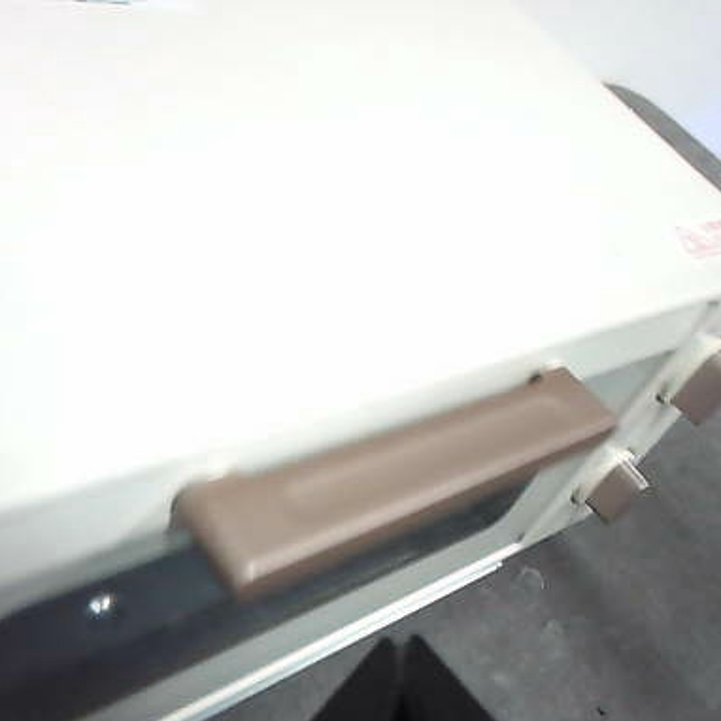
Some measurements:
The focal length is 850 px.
- How much further along its pointing direction must the tool tip go to reach the level of the tan door handle near <401, 469> (cm)?
- Around 9.6 centimeters.
